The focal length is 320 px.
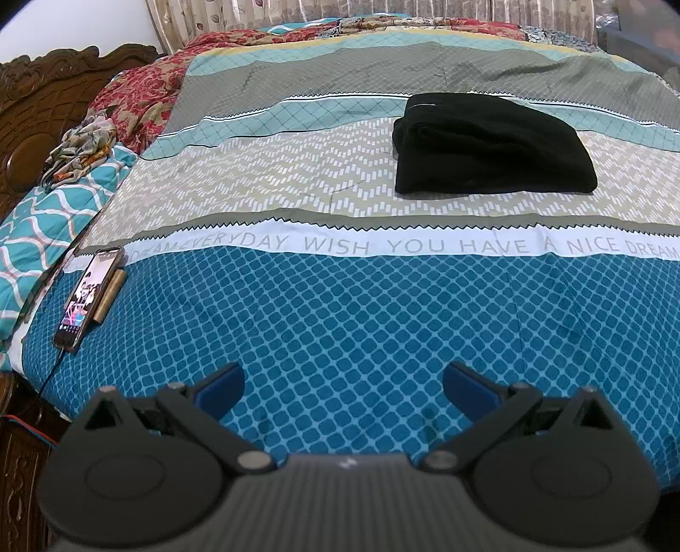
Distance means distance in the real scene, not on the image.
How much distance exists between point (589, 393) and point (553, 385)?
118 mm

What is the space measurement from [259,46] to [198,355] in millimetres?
857

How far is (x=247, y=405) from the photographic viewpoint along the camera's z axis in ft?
0.664

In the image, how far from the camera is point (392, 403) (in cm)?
19.1

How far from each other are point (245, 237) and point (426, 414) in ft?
0.800

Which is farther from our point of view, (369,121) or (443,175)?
(369,121)

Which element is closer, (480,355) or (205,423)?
(205,423)

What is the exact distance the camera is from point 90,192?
49.3 cm

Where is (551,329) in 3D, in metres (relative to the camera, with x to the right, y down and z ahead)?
(0.150, 0.027, 0.198)

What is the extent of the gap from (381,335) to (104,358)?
0.269 metres

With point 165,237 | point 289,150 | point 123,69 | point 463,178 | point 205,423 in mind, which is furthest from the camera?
point 123,69

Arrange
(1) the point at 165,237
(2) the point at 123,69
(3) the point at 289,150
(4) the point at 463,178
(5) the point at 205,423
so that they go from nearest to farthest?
(5) the point at 205,423 < (4) the point at 463,178 < (1) the point at 165,237 < (3) the point at 289,150 < (2) the point at 123,69

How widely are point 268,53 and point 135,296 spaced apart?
0.721 metres

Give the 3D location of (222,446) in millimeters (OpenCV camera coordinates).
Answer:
(-29, 35, 62)

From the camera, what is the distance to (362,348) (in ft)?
0.730

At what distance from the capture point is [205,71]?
0.636 m

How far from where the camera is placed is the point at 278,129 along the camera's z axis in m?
0.519

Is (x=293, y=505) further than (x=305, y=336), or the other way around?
(x=305, y=336)

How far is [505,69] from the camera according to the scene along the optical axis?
1.518 feet

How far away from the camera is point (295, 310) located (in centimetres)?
25.3

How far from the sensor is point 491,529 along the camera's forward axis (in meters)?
0.038

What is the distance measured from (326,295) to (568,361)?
0.638 feet

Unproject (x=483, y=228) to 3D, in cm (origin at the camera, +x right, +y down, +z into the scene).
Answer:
(13.1, -6.2, 28.4)
